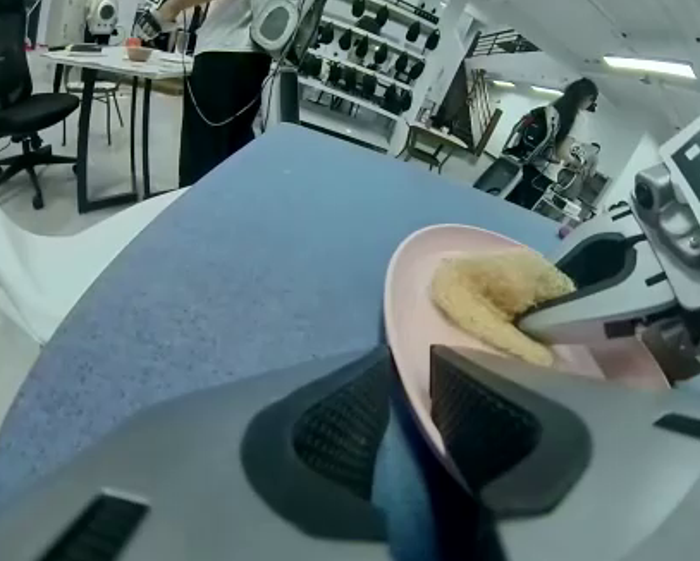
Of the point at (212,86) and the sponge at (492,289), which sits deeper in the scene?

point at (212,86)

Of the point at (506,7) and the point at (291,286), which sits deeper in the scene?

point at (506,7)

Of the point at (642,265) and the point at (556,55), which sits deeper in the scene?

point at (556,55)

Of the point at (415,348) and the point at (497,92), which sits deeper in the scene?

point at (497,92)

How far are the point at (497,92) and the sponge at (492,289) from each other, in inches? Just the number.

228

